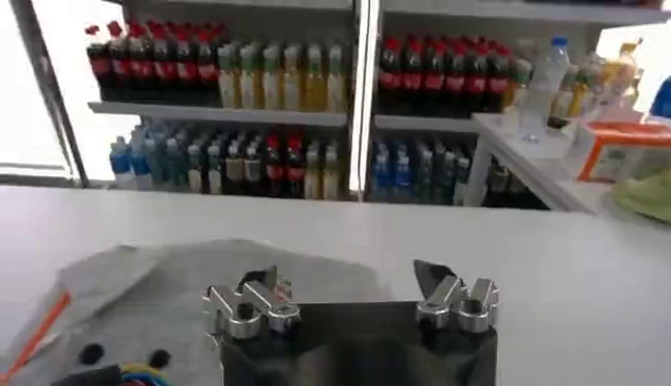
What depth would a depth sensor at the camera report for the spot at pixel [273, 82]?
[A] 53.1 cm
[B] 114.8 cm
B
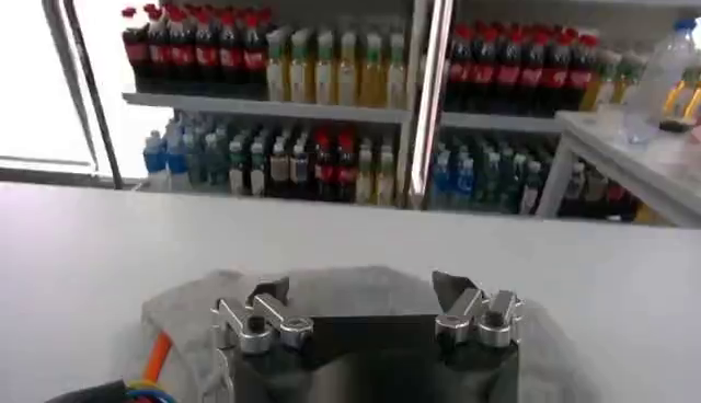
What depth would a depth sensor at the camera report for the spot at pixel [199, 317]?
[A] 16.9 cm
[B] 25.2 cm
[C] 37.6 cm
B
